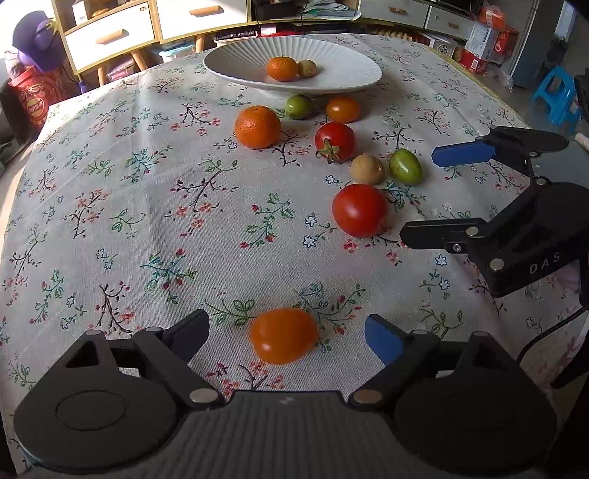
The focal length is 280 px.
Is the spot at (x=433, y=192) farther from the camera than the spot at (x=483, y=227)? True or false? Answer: true
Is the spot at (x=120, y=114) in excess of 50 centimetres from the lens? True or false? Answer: false
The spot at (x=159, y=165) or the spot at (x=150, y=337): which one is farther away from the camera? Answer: the spot at (x=159, y=165)
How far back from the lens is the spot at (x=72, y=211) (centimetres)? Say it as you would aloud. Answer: twenty centimetres
